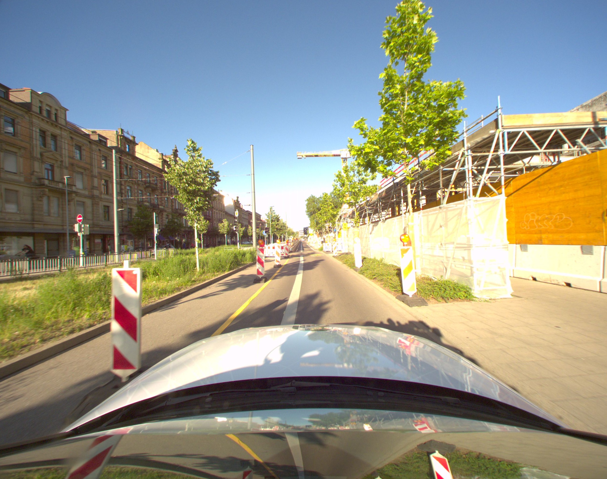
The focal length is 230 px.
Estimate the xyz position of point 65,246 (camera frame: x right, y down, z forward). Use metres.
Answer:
(-30.04, 0.97, 28.15)

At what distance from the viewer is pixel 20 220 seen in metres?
23.9

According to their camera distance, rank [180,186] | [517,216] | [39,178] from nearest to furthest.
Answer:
[517,216] → [180,186] → [39,178]

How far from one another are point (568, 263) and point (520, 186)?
2370mm

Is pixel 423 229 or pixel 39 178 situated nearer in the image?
pixel 423 229

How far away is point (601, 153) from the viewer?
15.8 ft

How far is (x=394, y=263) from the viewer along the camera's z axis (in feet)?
32.3

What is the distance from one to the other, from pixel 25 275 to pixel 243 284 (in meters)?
11.9

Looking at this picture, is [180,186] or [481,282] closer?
[481,282]

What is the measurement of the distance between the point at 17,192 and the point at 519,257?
40916 millimetres

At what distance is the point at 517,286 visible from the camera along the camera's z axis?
225 inches

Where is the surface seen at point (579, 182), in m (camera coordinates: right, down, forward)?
(6.27, -1.28, 5.24)

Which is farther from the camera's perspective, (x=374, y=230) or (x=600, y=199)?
(x=374, y=230)

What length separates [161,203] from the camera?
156 ft

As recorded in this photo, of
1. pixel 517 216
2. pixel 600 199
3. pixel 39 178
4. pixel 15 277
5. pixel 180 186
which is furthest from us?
pixel 39 178

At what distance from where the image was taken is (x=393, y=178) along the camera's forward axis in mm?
7621

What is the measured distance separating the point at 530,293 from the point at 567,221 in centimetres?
215

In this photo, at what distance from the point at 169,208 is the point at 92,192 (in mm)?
18159

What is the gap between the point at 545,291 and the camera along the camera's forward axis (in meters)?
5.13

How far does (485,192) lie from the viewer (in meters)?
7.86

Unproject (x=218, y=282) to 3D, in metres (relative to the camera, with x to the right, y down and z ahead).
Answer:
(-3.36, 1.64, 8.57)

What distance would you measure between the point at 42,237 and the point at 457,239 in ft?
129

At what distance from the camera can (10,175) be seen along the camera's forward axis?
23116 millimetres
